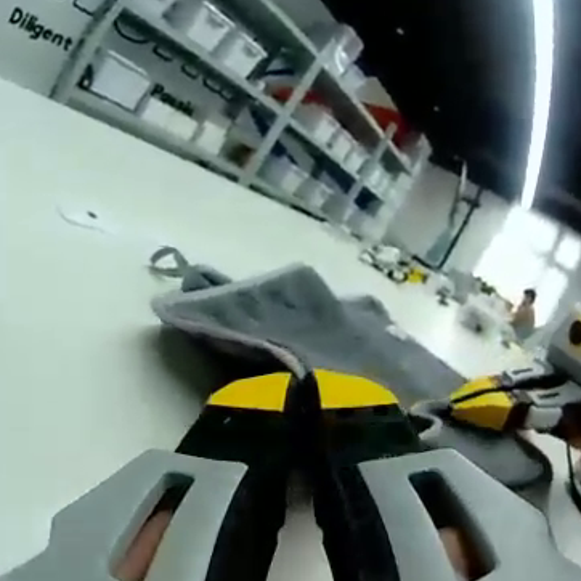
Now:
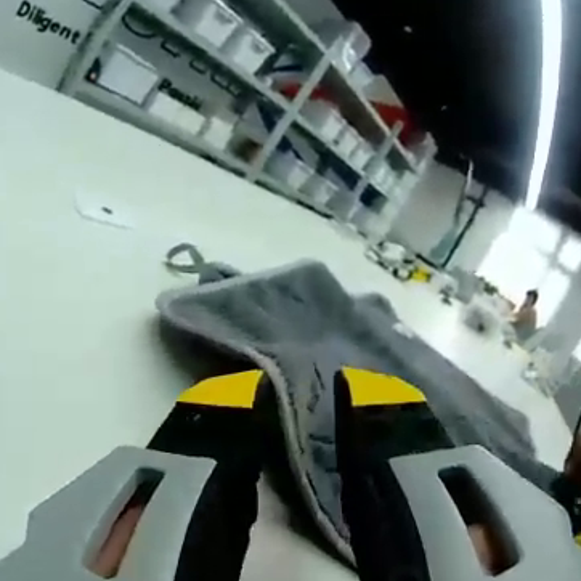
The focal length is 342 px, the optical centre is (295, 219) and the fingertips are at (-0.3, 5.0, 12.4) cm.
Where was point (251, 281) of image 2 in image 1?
[241, 289]
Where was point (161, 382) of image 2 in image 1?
[153, 393]
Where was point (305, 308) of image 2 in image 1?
[297, 313]
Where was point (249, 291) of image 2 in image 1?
[238, 299]
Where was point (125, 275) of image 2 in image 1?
[114, 281]
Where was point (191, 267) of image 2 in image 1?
[175, 270]
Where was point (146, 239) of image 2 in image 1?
[131, 245]
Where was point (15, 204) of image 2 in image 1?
[2, 210]
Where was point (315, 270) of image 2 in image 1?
[304, 275]
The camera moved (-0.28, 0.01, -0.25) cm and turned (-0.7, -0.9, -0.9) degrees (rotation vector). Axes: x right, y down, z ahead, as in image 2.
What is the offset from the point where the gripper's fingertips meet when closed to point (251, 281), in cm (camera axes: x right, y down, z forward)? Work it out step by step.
Match in image 1: (241, 289)
Lens distortion: small
Corrected for the turn = (241, 289) rotated by (0.7, 0.9, 0.9) degrees = (246, 284)
Shift in x = 246 − 251 = -5 px, too small to triangulate
Depth ≈ 24.7 cm
Right of the camera = (x − centre x) × depth / focal length = (251 − 295) × 24.7 / 342 = -3.2 cm
Down from the camera = (y − centre y) × depth / focal length = (281 − 219) × 24.7 / 342 = 4.5 cm
Offset = (right, down, depth) − fingertips = (-3.2, 4.5, 24.7) − (-0.3, 5.0, 12.4) = (-2.9, -0.5, 12.3) cm
Between the fingers? no
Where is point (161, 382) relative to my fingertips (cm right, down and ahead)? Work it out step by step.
Match in image 1: (153, 393)
Lens distortion: too large to triangulate
Depth ≈ 14.1 cm
Right of the camera ≈ -6.4 cm
Down from the camera ≈ 7.8 cm
Offset = (right, down, depth) − fingertips = (-6.4, 7.8, 14.1) − (-0.3, 5.0, 12.4) = (-6.1, 2.8, 1.7) cm
Between the fingers? no
